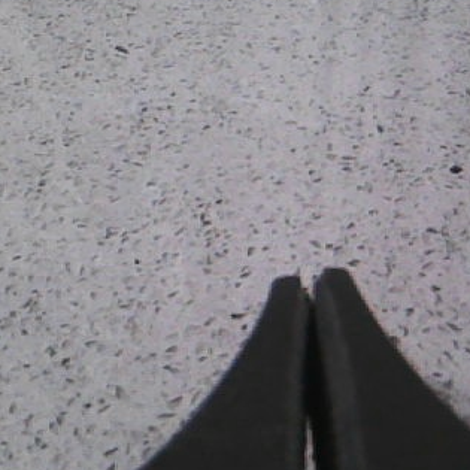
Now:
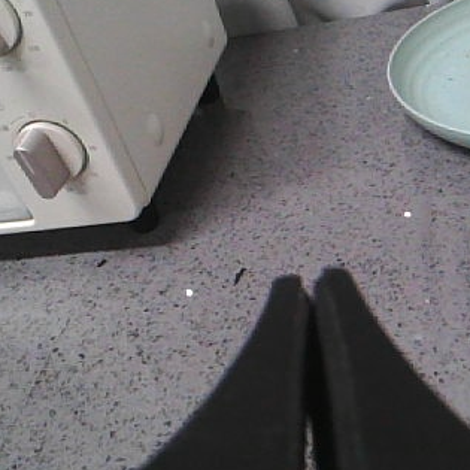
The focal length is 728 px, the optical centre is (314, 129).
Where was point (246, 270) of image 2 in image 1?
out of view
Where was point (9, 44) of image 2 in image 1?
out of view
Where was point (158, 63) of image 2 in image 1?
out of view
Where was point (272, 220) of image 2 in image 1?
out of view
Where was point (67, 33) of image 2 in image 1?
out of view
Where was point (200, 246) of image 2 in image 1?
out of view
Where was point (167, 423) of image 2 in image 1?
out of view
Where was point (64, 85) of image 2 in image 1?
out of view
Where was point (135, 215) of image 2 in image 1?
out of view
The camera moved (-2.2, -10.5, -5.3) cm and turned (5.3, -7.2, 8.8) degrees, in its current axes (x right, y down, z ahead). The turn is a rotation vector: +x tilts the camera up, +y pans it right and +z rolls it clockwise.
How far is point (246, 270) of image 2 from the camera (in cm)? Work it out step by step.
Same point in image 1: out of view, so can't triangulate
Depth ≈ 38.6 cm
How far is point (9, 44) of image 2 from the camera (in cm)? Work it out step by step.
Same point in image 1: out of view, so can't triangulate
Depth ≈ 34.1 cm
